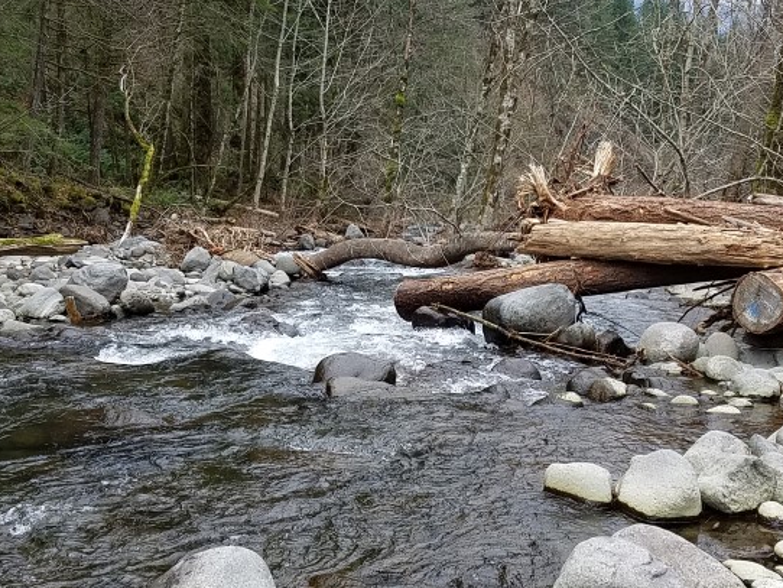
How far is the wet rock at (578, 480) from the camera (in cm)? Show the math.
Edges: (543, 476), (613, 486)
Real size ~ 37.5 cm
Apparent size = sqrt((613 - 543)**2 + (486 - 476)**2) = 71 px
Focal length ~ 890 px
Depth = focal length * real size / apparent size = 890 * 37.5 / 71 = 470.1 cm
